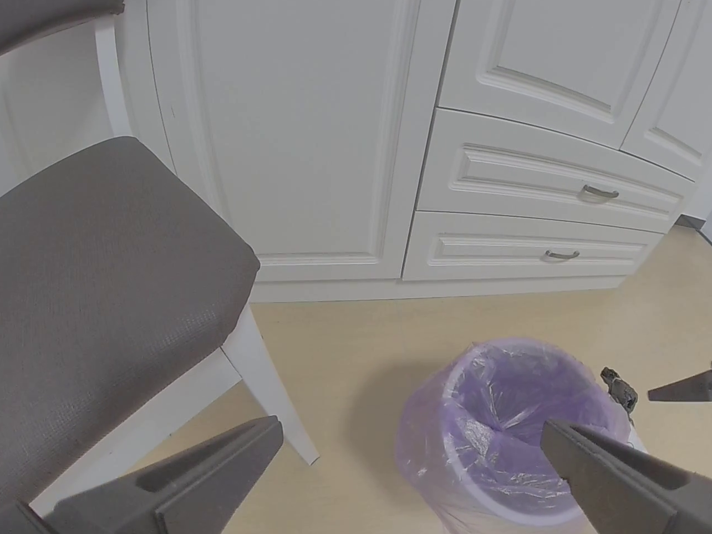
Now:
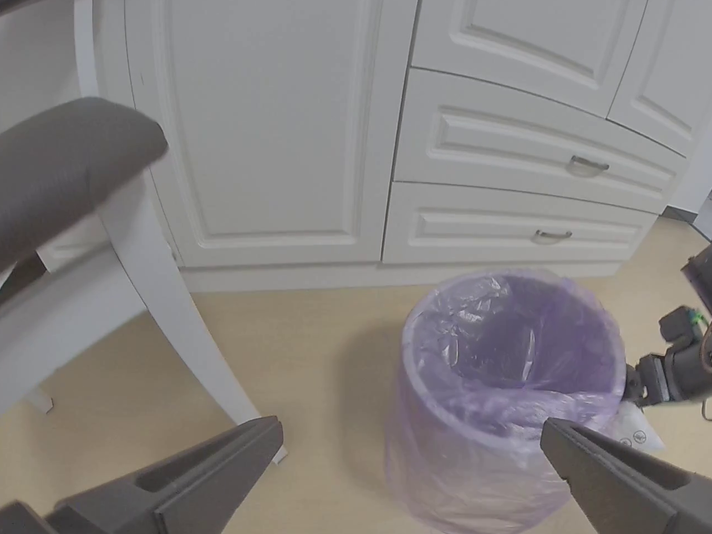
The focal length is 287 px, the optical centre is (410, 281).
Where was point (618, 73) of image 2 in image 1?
[634, 107]
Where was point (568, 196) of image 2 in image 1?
[577, 220]
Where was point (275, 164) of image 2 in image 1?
[306, 194]
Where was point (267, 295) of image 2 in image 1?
[292, 306]
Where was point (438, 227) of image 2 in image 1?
[455, 249]
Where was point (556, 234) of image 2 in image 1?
[564, 254]
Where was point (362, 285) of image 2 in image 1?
[382, 297]
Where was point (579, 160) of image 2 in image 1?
[590, 189]
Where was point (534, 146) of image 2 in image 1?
[549, 178]
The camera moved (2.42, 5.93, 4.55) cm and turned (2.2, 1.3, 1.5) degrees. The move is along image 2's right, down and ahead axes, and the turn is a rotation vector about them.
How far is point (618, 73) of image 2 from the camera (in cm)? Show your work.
In image 1: (634, 107)
Lens distortion: too large to triangulate
Depth ≈ 38.1 cm
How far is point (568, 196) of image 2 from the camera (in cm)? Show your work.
In image 1: (577, 220)
Lens distortion: too large to triangulate
Depth ≈ 56.2 cm
